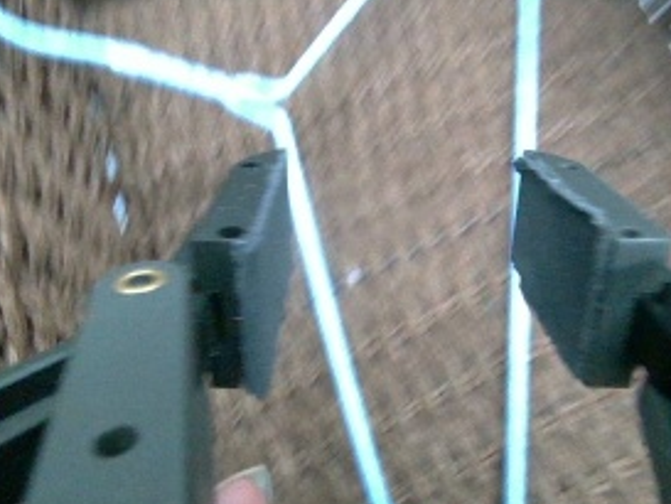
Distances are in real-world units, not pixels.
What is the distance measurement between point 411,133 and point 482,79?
4.2 centimetres

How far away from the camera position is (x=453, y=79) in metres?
0.23

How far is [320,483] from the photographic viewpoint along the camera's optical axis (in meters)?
0.19

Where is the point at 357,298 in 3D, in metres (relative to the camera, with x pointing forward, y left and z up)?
(0.204, -0.009, -0.018)

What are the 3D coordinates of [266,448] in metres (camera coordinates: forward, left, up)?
(0.190, 0.024, -0.069)

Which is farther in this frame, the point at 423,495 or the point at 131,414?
the point at 423,495

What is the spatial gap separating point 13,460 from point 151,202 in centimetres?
16.4

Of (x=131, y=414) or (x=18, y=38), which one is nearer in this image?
(x=131, y=414)

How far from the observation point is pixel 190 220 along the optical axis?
0.22 meters

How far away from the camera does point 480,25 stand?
0.24 meters

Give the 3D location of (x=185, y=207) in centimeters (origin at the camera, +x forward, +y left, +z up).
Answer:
(21.9, 6.0, 1.8)

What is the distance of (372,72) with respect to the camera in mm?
233

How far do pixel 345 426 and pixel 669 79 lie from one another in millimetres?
201

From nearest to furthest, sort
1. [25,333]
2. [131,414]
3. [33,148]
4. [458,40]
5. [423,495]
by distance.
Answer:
[131,414], [25,333], [33,148], [423,495], [458,40]

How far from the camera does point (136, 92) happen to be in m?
0.24

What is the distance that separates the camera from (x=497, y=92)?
0.23 metres

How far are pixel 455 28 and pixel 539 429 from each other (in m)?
0.17

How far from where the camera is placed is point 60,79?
193mm

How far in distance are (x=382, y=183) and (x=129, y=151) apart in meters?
0.11

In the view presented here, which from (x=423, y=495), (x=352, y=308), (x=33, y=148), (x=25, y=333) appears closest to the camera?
(x=25, y=333)

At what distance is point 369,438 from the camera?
189mm

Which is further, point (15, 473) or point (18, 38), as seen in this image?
point (18, 38)

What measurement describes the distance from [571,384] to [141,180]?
0.19m
